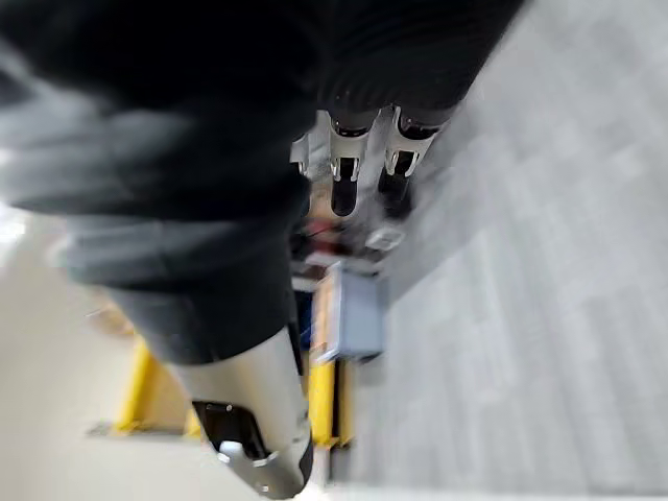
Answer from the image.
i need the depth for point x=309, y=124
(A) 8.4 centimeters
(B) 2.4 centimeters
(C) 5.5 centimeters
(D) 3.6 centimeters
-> (C)
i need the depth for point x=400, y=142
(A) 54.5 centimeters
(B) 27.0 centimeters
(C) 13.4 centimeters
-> (C)
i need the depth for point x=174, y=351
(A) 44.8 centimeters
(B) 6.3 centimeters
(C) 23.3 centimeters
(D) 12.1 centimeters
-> (B)
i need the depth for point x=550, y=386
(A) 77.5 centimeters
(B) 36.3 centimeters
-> (A)
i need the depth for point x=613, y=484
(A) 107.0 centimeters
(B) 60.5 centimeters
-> (B)
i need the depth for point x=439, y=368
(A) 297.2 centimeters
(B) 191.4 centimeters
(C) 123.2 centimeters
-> (C)
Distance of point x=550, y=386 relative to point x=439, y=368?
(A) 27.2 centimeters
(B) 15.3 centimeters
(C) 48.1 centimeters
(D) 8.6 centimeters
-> (C)
